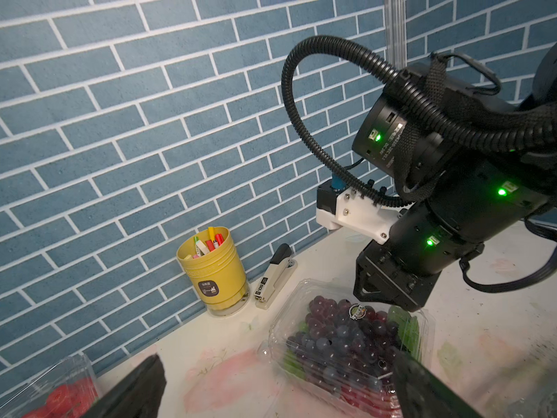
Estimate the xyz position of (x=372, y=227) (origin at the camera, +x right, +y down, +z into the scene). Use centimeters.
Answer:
(8.8, 1.8, 22.0)

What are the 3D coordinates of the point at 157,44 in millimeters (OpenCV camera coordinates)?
(-214, -271, 432)

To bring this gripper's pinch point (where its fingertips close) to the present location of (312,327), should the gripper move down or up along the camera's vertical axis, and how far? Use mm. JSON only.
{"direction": "down", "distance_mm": 101}

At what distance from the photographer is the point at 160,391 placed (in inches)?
3.24

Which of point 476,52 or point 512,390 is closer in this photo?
point 512,390

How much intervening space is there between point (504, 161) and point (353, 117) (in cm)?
57.3

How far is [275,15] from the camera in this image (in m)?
0.511

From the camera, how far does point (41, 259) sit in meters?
0.415

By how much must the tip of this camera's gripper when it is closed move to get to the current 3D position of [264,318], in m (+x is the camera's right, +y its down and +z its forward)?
(-0.029, 0.153, 0.373)

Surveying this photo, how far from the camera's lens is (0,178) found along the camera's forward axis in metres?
0.376

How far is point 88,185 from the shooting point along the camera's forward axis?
429 mm

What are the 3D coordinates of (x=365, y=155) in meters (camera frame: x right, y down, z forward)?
(0.061, -0.034, 0.166)

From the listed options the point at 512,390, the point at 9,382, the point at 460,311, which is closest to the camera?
the point at 512,390

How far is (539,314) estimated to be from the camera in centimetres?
33.6

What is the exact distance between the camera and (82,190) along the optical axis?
0.426 meters

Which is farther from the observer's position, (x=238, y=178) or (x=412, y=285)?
(x=238, y=178)

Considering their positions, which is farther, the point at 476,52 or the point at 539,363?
the point at 476,52

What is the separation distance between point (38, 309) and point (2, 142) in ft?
0.907

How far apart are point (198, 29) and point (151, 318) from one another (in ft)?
1.841

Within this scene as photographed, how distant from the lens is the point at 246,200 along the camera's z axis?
57.0cm

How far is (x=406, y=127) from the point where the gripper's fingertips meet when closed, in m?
0.141

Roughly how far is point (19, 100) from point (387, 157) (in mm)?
529

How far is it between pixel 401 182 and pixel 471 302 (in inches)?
14.14

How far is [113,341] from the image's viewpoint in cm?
48.2

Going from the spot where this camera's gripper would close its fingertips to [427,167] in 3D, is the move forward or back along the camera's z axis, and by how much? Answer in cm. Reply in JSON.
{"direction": "forward", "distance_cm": 5.6}

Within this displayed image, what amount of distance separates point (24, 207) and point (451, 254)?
1.976 feet

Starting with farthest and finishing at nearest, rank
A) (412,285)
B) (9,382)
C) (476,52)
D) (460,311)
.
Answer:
(476,52), (9,382), (460,311), (412,285)
